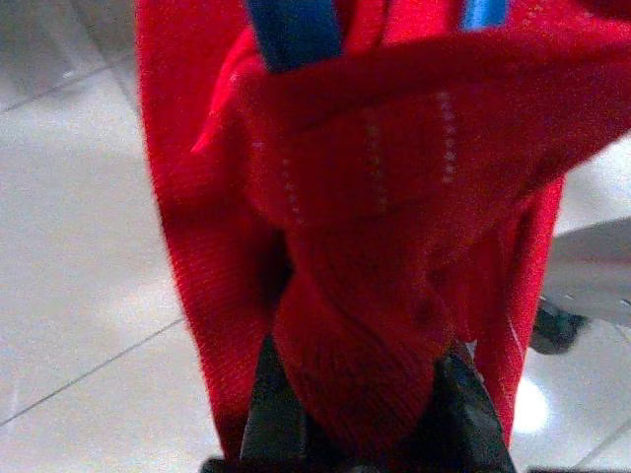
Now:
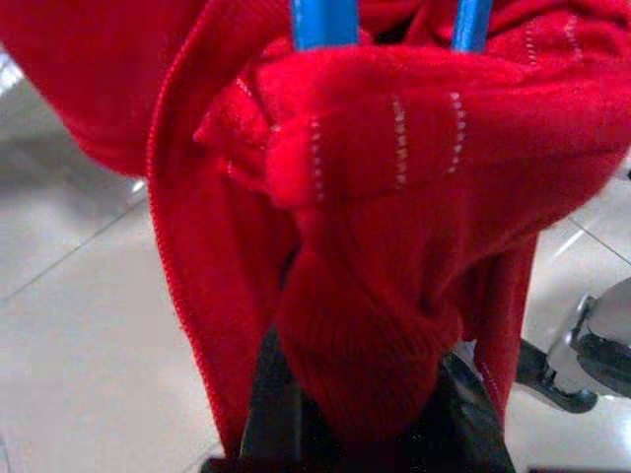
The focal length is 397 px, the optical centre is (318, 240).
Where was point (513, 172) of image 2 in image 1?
on the gripper
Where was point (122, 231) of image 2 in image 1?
[44, 109]
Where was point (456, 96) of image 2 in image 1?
moved
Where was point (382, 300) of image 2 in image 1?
on the gripper
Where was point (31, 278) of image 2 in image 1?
out of view
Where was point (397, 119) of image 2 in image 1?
moved
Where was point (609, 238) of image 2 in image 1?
hidden
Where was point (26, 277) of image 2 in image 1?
out of view
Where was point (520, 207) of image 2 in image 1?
on the gripper
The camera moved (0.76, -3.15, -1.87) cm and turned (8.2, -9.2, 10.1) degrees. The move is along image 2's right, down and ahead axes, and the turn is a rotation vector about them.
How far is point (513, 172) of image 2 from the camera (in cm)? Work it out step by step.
Match in image 1: it moves with the camera, so can't triangulate
Estimated depth ≈ 5.8 cm
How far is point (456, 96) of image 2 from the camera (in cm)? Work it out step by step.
Match in image 1: it moved, so can't triangulate
Estimated depth ≈ 5.3 cm
